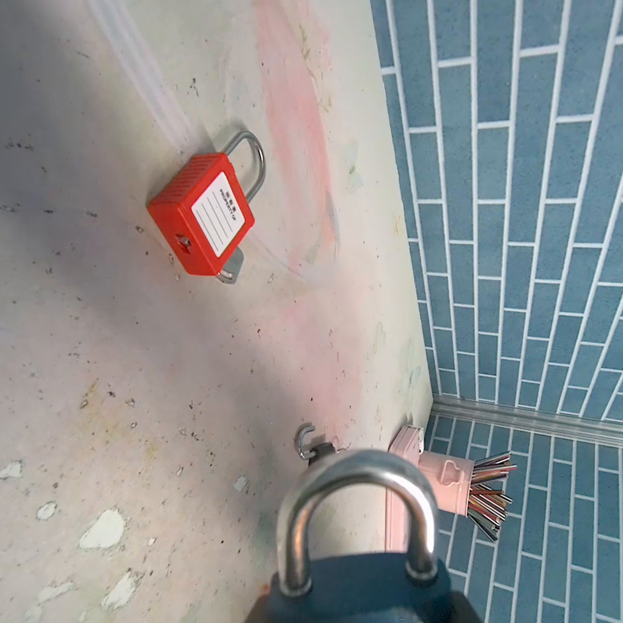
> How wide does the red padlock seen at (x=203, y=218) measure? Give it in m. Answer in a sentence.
In reality, the red padlock seen at (x=203, y=218) is 0.045 meters wide.
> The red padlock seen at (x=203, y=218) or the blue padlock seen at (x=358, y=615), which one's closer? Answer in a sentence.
Between the blue padlock seen at (x=358, y=615) and the red padlock seen at (x=203, y=218), the lens is nearest to the blue padlock.
